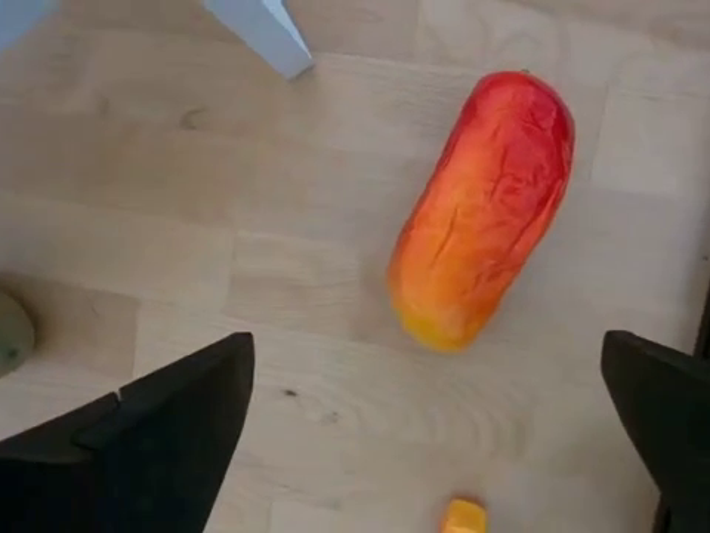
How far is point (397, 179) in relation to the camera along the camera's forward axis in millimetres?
238

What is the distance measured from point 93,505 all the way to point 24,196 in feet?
0.937

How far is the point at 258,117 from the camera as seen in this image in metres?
0.251

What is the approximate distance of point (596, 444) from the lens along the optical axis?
227 mm

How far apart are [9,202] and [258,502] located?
8.87 inches

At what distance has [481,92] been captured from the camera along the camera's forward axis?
18.9 centimetres

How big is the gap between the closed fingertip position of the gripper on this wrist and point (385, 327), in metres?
0.138

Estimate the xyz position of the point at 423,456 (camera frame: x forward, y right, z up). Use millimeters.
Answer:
(246, 36, -99)

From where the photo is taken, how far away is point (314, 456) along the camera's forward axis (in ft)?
0.850

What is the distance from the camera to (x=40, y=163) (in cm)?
28.1

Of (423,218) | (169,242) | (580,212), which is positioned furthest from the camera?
(169,242)

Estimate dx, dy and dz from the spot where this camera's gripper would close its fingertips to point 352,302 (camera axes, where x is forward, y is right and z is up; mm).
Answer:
(140, -17, 0)

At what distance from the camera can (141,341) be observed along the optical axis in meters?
0.276

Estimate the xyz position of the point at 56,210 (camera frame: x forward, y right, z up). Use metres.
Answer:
(0.281, -0.170, 0.032)

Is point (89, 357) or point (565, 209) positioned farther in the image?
point (89, 357)

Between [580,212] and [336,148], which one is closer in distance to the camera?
[580,212]

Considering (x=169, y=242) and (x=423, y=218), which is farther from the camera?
(x=169, y=242)

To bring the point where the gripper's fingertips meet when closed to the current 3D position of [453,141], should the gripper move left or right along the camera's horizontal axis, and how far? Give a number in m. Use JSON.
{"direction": "right", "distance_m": 0.024}

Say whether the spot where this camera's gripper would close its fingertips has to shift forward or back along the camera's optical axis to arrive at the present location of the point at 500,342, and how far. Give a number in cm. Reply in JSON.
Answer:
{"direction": "forward", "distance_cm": 12.5}

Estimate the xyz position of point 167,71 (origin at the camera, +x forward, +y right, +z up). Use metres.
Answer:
(0.260, -0.100, 0.104)

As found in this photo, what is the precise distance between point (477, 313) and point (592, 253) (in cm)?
7.4

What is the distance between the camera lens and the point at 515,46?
22.1 cm

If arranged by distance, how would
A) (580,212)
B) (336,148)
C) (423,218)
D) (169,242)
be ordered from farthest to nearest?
(169,242) > (336,148) > (580,212) > (423,218)

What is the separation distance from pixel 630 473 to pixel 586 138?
6.44 inches

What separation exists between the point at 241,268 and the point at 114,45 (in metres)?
0.141

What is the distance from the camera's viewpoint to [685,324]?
0.701 feet

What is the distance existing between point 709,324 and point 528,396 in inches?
3.44
